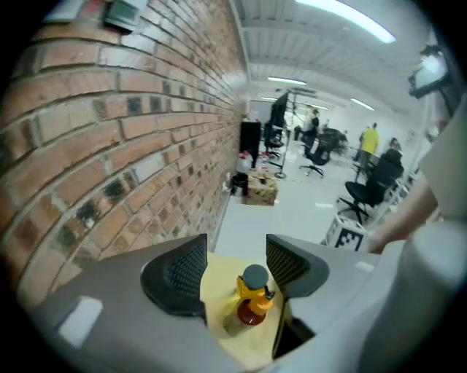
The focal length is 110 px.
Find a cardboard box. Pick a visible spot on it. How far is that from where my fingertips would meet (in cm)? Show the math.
Where the fingertips would meet: at (242, 234), depth ≈ 11.0 cm
Cardboard box: at (261, 193), depth ≈ 145.0 cm
Forward = object depth − fingertip depth = 145.0 − 11.0 = 134.0 cm
Right of the fingertips ≈ 34.6 cm
Down from the fingertips ≈ 8.1 cm
Total distance = √(forward² + right² + down²) = √(134.0² + 34.6² + 8.1²) = 138.6 cm
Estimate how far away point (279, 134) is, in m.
2.693
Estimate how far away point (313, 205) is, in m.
1.538
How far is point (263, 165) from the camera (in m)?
2.204
